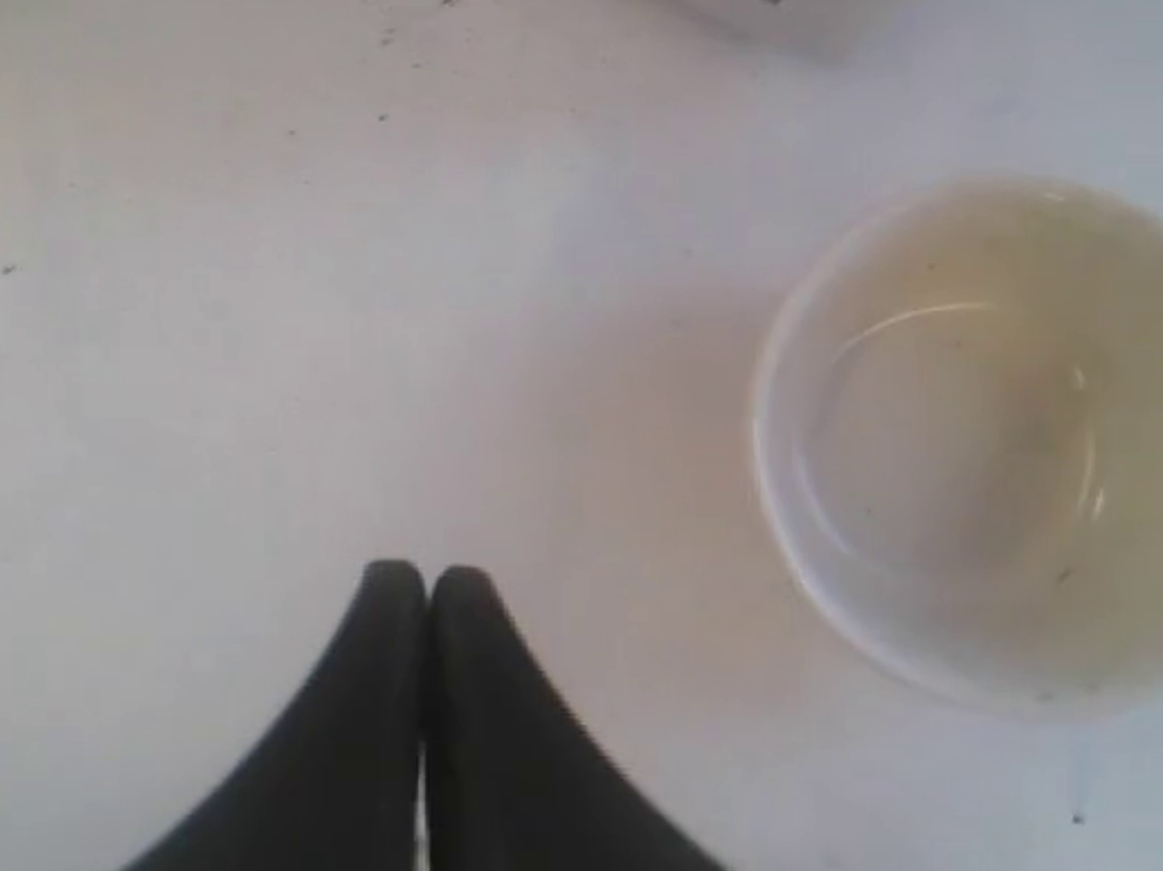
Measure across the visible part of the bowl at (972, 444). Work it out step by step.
Actual size ≈ 12.5 cm
Opposite edges: (957, 185), (957, 696)
Size in pixels = 696 - 185 = 511 px
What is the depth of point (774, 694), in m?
0.297
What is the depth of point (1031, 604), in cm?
28.8
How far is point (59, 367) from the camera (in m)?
0.318
